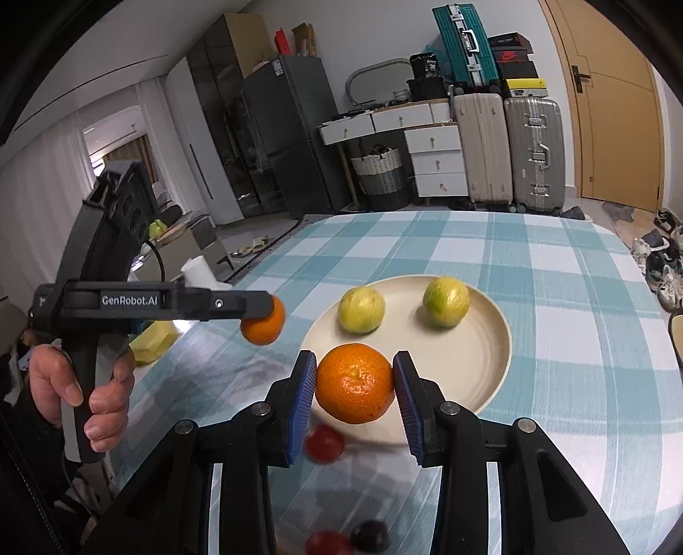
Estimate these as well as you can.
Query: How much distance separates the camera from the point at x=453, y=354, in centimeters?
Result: 23.5 cm
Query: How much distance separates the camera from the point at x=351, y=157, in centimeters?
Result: 191.7 cm
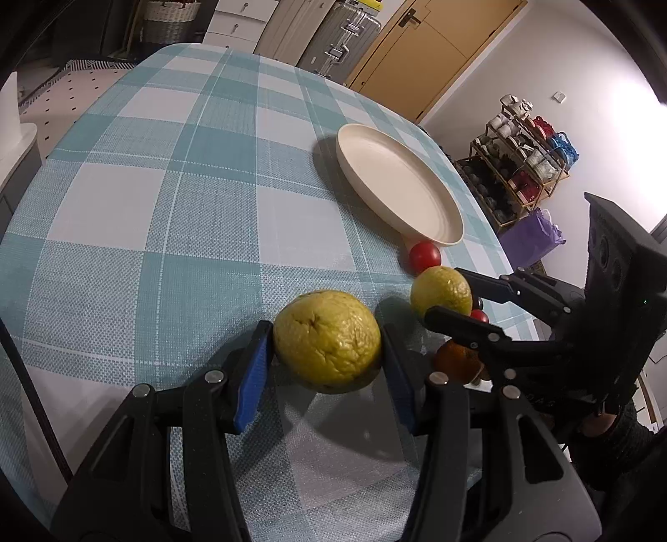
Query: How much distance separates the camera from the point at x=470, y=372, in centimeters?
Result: 17.6 cm
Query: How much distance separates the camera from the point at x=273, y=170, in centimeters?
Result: 23.9 cm
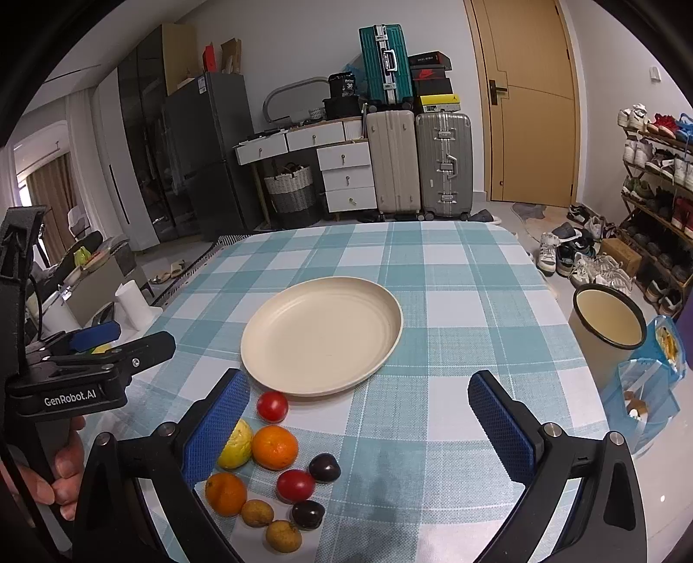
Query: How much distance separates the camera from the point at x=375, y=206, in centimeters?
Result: 182.9 cm
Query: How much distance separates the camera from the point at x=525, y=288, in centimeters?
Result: 35.7 cm
